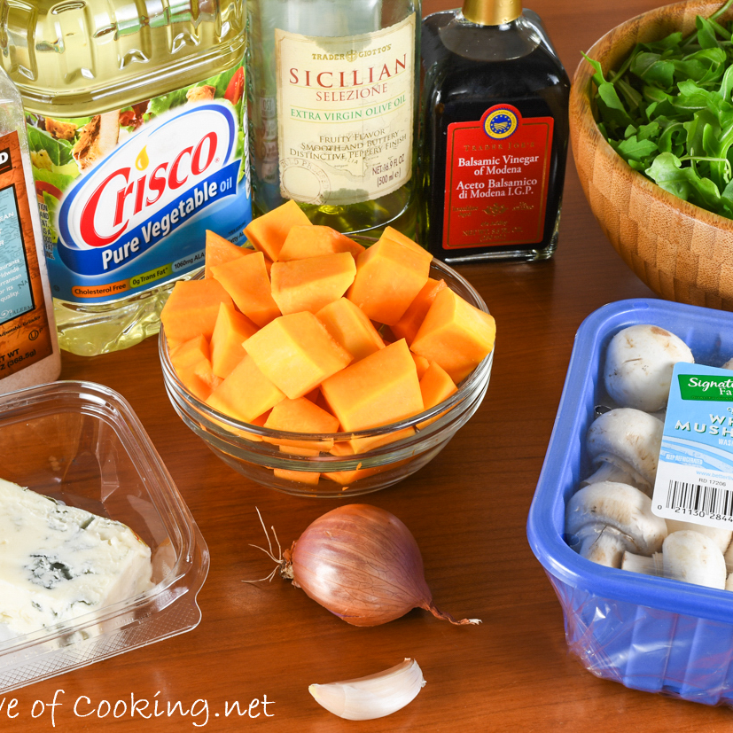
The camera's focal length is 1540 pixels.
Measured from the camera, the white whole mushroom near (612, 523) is 0.486 meters away.
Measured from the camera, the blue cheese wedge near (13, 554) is 0.508 meters away.
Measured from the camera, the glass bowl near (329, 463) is 0.529 meters away.
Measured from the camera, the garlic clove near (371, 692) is 0.497 meters away.
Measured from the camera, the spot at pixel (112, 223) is 0.587 meters away.
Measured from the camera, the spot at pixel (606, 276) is 0.668 meters away.
